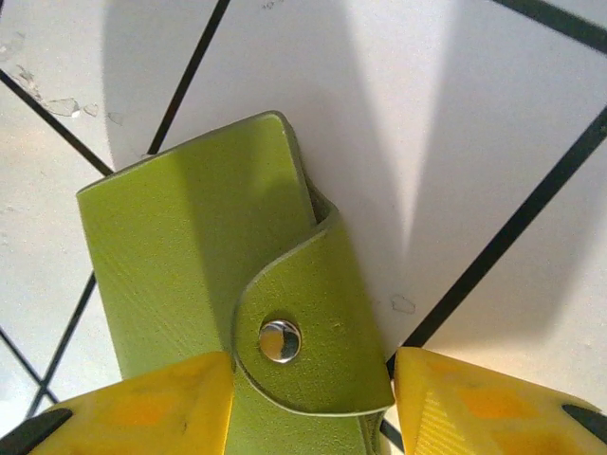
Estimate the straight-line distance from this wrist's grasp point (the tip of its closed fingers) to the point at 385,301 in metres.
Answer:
0.025

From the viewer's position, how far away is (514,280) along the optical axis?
84 mm

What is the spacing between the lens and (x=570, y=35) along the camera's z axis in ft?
0.250

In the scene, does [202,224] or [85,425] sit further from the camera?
[202,224]

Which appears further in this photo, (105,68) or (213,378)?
(105,68)

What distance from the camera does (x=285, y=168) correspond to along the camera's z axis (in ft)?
0.284

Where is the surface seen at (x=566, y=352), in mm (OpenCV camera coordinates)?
(58, 26, 81)

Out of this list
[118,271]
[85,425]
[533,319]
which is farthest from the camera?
[118,271]

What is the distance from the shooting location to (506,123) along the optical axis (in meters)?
0.082

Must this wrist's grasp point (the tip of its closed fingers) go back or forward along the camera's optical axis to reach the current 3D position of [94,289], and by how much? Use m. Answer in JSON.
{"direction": "forward", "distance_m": 0.047}

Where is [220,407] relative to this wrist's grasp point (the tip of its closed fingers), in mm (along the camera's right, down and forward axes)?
(-21, 5, -9)

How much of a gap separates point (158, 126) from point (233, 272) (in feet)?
0.200

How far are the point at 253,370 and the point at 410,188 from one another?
0.188ft

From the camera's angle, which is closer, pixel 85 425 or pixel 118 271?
pixel 85 425

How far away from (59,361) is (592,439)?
175 millimetres

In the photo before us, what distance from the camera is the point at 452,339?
9.1cm

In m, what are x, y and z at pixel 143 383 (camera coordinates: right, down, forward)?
(-0.031, 0.030, 0.073)

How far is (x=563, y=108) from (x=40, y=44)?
17.4 centimetres

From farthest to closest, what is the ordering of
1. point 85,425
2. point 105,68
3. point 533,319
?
point 105,68 > point 533,319 > point 85,425

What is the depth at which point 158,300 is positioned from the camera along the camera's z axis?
0.339 ft

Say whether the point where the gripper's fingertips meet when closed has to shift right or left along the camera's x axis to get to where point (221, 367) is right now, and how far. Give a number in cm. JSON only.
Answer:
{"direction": "left", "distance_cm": 2.1}

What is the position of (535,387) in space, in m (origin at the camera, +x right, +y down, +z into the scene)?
(0.043, 0.029, 0.068)

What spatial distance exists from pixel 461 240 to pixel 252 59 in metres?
0.075

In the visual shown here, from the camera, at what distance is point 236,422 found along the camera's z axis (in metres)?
0.098

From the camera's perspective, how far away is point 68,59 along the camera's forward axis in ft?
0.447

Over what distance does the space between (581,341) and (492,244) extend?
2.7 cm

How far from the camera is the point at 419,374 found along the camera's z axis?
7.5cm
